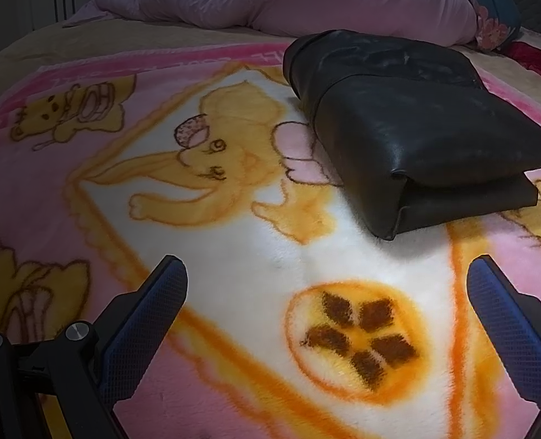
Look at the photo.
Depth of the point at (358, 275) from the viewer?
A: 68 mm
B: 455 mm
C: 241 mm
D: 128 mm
C

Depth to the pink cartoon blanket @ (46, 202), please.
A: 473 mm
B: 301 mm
B

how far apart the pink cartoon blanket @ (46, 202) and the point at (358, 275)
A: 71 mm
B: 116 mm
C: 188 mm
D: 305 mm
D

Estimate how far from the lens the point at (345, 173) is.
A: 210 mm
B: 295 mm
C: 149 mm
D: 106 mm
B

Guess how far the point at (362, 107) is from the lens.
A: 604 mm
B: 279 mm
B

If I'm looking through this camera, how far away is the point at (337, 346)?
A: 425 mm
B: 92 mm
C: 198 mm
C

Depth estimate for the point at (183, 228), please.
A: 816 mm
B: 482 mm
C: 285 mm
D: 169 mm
C

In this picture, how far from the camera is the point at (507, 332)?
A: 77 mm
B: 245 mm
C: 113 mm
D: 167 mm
A

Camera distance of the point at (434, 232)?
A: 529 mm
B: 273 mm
B

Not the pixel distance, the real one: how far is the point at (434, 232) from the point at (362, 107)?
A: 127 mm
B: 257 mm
A

